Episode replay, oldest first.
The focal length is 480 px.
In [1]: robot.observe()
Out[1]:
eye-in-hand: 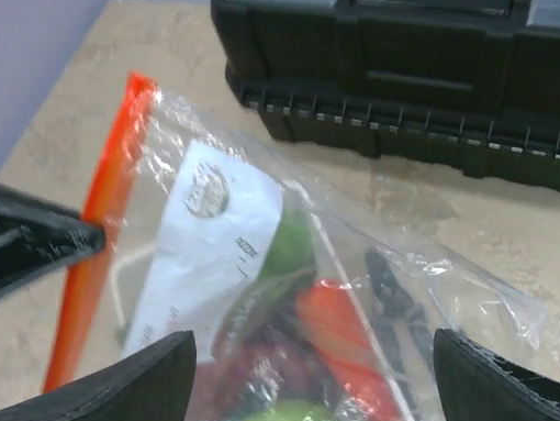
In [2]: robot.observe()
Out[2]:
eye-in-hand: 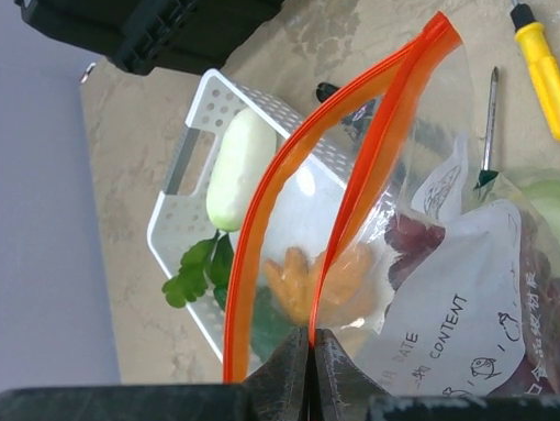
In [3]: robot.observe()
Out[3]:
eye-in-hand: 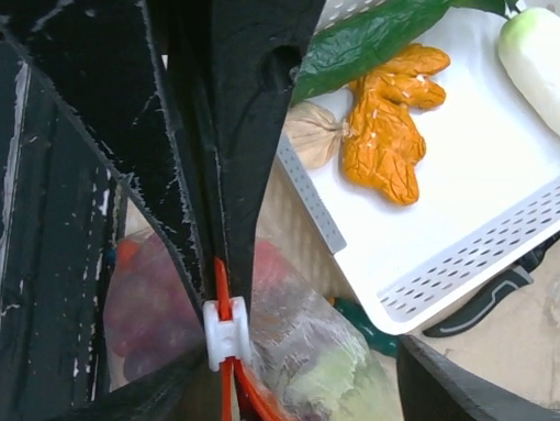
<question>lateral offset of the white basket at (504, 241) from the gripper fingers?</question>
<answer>Best guess: 5.4 inches right.</answer>
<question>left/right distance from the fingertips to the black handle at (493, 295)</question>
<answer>5.8 inches right, roughly.</answer>
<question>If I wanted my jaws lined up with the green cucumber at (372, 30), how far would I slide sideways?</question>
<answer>1.7 inches right to line up with the green cucumber at (372, 30).</answer>
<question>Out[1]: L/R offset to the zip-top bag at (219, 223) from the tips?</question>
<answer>About 1.7 inches left, I think.</answer>
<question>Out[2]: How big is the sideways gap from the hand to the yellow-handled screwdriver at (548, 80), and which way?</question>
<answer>About 5.9 inches right.</answer>
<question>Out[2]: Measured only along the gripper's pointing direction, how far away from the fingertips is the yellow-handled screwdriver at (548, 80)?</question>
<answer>7.8 inches in the pointing direction.</answer>
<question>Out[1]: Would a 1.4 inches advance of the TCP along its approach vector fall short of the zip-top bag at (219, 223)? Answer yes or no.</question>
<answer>yes</answer>
